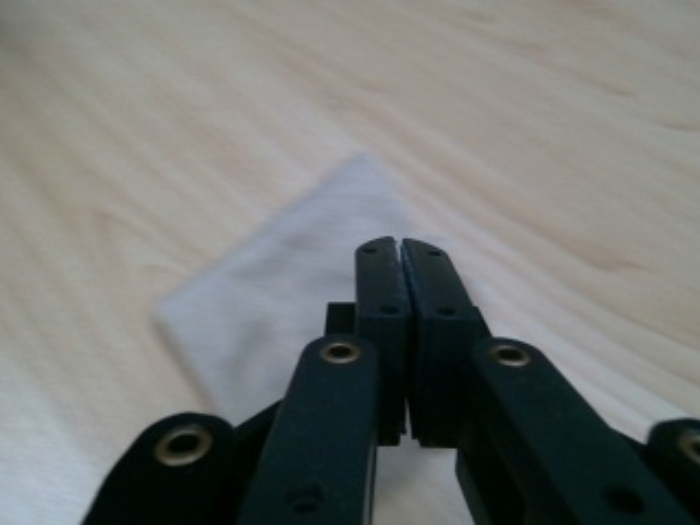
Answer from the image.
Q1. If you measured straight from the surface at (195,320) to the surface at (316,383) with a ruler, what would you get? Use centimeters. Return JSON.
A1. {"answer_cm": 10}

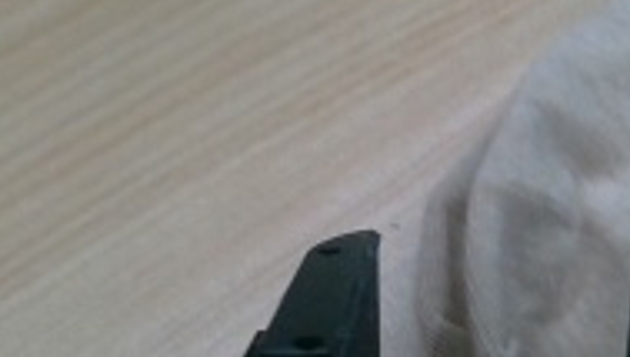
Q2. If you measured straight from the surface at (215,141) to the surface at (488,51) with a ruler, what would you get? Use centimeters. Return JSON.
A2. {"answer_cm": 7}

